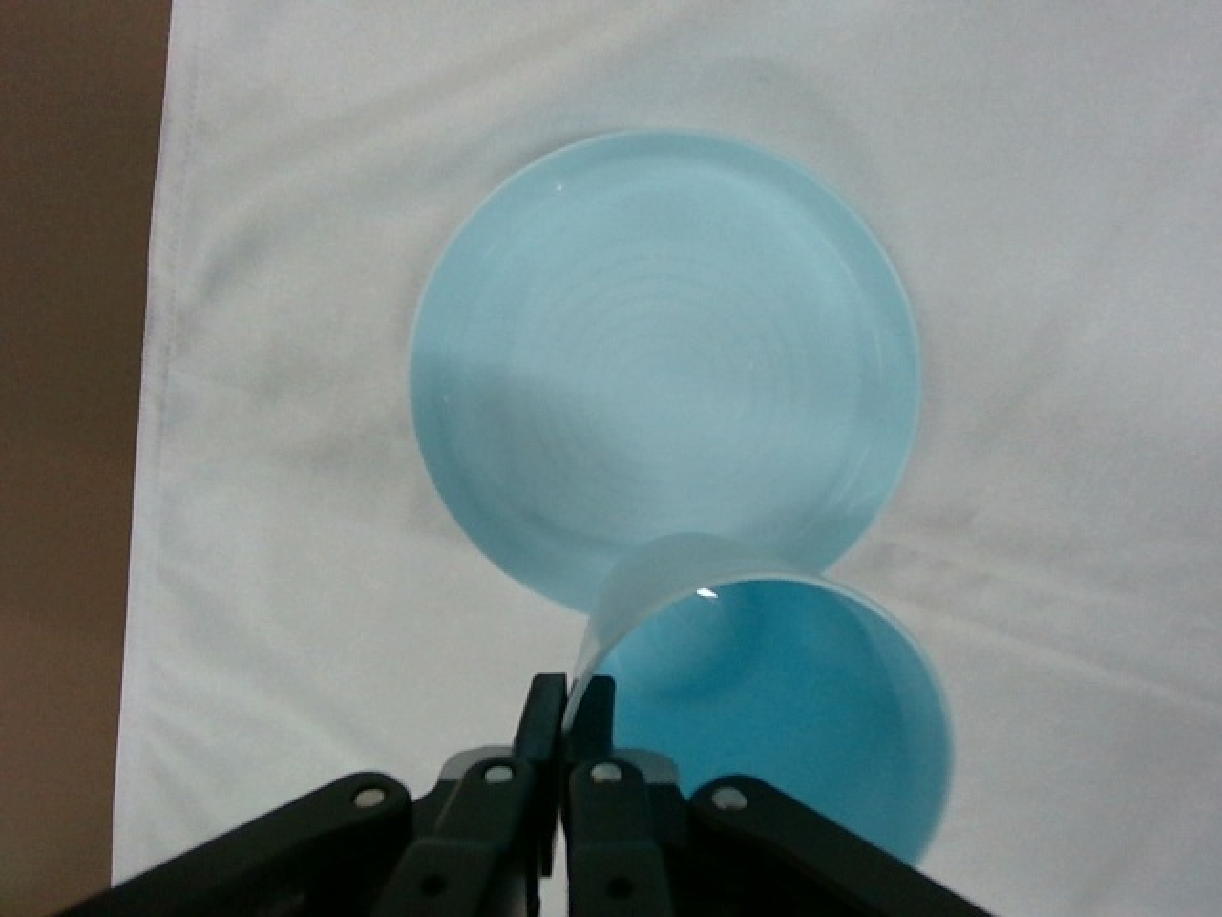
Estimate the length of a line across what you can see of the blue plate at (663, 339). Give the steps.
Actual size ≈ 18.5 cm
Edge pixels: (413, 403), (910, 321)
Apparent size = sqrt((910 - 413)^2 + (403 - 321)^2) = 504 px
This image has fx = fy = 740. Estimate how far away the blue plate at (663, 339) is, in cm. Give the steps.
Distance = focal length * actual size / apparent size = 740 * 18.5 / 504 = 27.2 cm
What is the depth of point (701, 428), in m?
0.286
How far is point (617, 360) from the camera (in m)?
0.280
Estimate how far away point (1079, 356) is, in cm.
26.8
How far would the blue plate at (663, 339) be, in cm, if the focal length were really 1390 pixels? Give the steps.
Distance = focal length * actual size / apparent size = 1390 * 18.5 / 504 = 51.0 cm
